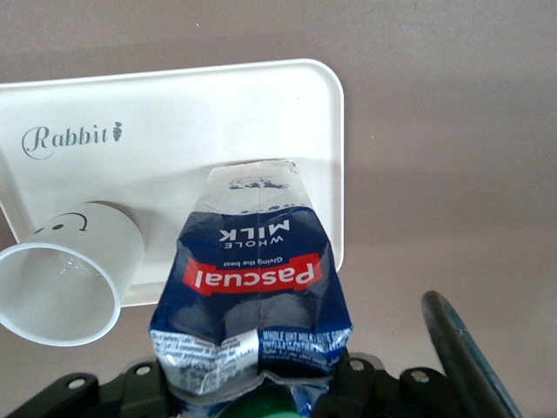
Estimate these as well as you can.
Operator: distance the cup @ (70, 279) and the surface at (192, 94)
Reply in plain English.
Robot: The cup @ (70, 279) and the surface at (192, 94) are 0.199 m apart.
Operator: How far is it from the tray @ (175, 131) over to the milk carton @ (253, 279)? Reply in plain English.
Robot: Going straight from the tray @ (175, 131) to the milk carton @ (253, 279) covers 0.196 m.
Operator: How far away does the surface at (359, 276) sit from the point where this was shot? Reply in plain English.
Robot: The scene depth at the surface at (359, 276) is 0.373 m.
